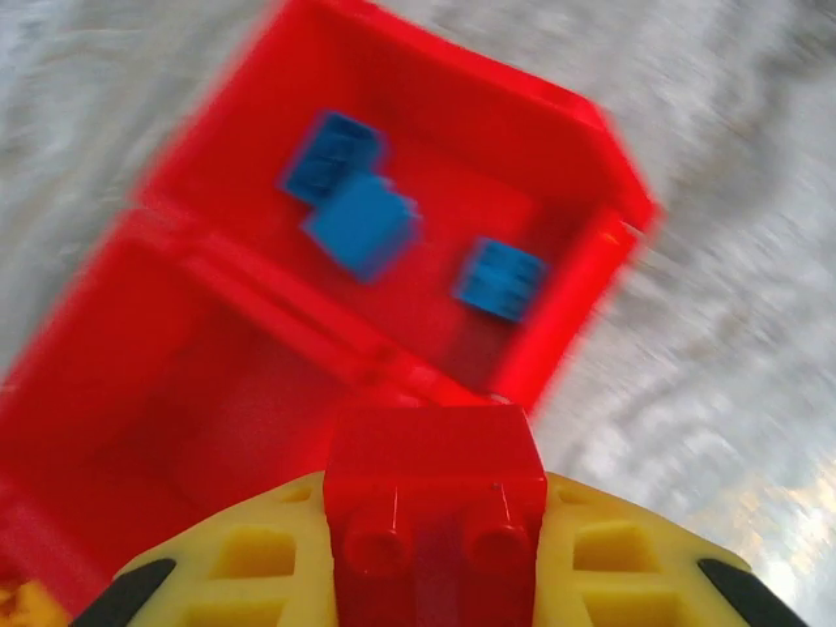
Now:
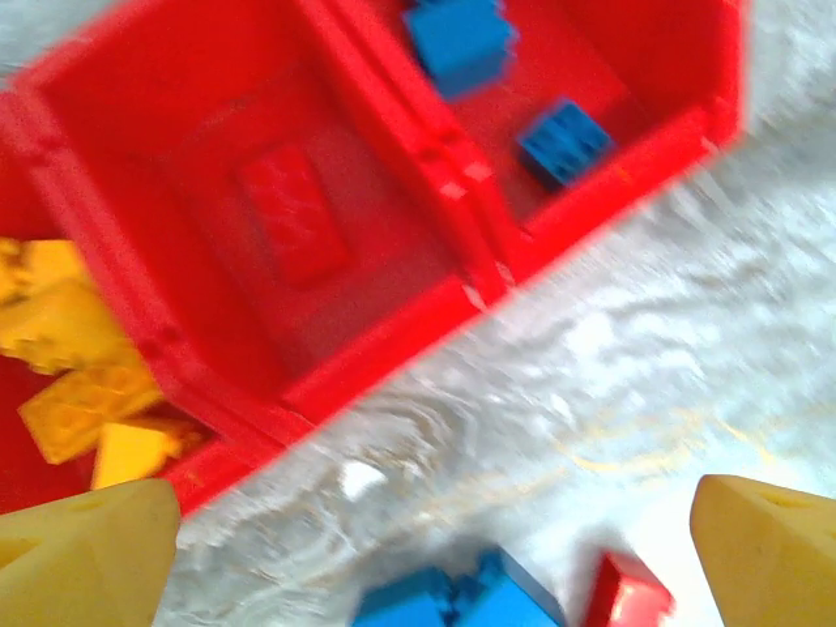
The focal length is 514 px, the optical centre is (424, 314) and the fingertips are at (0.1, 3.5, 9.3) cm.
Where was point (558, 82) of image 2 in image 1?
[471, 222]
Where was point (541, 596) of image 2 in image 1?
out of view
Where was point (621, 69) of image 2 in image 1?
[524, 188]
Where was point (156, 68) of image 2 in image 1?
[85, 375]
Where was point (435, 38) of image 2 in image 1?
[339, 235]
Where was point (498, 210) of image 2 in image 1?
[459, 394]
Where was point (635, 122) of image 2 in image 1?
[557, 231]
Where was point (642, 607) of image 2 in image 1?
out of view
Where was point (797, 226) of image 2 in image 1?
[755, 262]
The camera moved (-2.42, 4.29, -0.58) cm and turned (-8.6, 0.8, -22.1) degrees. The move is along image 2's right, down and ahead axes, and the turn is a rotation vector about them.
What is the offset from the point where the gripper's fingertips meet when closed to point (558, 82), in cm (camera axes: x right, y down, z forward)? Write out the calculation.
Match in image 1: (471, 222)
Lens distortion: small
Without the rotation = (471, 222) rotated by (8.6, -0.8, 22.1) degrees = (513, 166)
Disparity in y = 166 - 82 = 84 px
Pixels from centre = 166 - 314 = -148 px
Depth = (focal length * move down - pixels from centre * move ahead) / disparity = (514 * 4.29 - (-148) * (-0.58)) / 84 = (2205.06 - 85.84) / 84 = 2119.22 / 84 = 25.2 cm
Right of the camera = (x - centre x) * depth / focal length = (558 - 424) * 25.2 / 514 = 6.6 cm
Down from the camera = (y - centre y) * depth / focal length = (82 - 314) * 25.2 / 514 = -11.4 cm
Offset = (right, down, depth) - fingertips = (6.6, -11.4, 25.2) - (0.1, 3.5, 9.3) = (6.5, -14.9, 15.9) cm
Between the fingers? no
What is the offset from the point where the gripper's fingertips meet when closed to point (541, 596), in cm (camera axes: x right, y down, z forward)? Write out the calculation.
Match in image 1: out of view, so can't triangulate
Depth ≈ 22.6 cm
Right of the camera = (x - centre x) * depth / focal length = (541 - 424) * 22.6 / 514 = 5.1 cm
Down from the camera = (y - centre y) * depth / focal length = (596 - 314) * 22.6 / 514 = 12.4 cm
Offset = (right, down, depth) - fingertips = (5.1, 12.4, 22.6) - (0.1, 3.5, 9.3) = (5.0, 8.9, 13.3) cm
Between the fingers? no
